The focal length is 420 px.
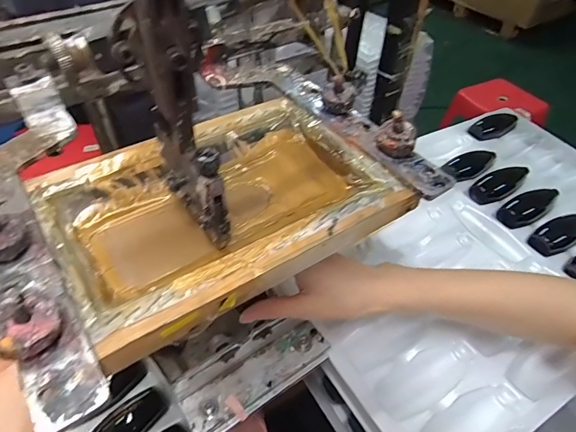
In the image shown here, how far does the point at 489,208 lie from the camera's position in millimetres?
563

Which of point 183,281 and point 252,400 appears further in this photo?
point 252,400

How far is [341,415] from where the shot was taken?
480 mm

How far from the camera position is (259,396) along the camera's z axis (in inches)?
14.30

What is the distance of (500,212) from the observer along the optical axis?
55.4cm

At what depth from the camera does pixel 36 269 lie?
0.24 meters

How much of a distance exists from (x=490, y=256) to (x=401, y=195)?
260 mm

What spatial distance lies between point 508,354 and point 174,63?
15.54 inches

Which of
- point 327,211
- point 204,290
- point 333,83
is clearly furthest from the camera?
point 333,83

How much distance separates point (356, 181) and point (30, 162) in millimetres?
246

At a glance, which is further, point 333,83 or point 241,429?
point 241,429

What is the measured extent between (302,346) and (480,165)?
40.9 centimetres

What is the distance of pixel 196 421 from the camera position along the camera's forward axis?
0.34 m

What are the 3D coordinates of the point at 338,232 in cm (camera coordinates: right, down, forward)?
(3.4, 1.1, 28.1)

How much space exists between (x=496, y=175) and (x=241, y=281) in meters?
0.51

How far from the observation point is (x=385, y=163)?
1.071 feet

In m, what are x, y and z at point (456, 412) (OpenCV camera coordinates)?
(0.149, 0.174, 0.373)

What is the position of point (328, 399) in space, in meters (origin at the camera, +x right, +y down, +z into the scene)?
(0.047, 0.212, 0.488)

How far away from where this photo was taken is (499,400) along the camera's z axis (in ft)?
1.26

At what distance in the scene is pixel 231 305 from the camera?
0.26 metres

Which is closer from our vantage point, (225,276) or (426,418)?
(225,276)

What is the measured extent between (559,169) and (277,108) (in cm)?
49.3

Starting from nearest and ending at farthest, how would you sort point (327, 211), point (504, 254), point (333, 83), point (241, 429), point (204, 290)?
point (204, 290) < point (327, 211) < point (333, 83) < point (241, 429) < point (504, 254)
